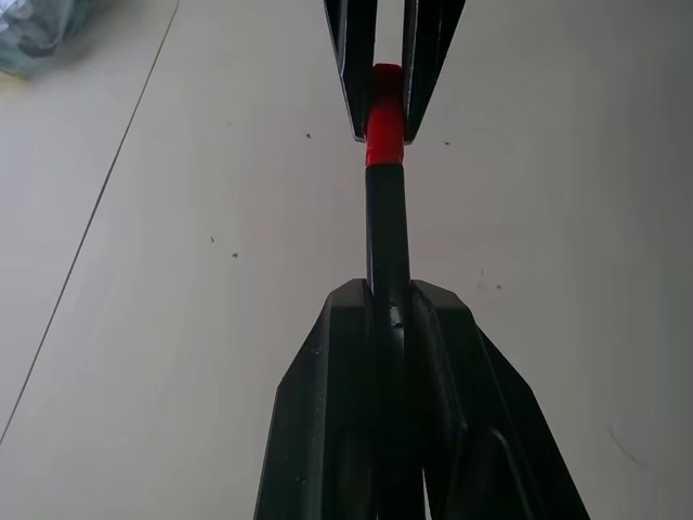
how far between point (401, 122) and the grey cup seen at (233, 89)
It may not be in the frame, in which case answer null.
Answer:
null
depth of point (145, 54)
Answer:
0.334m.
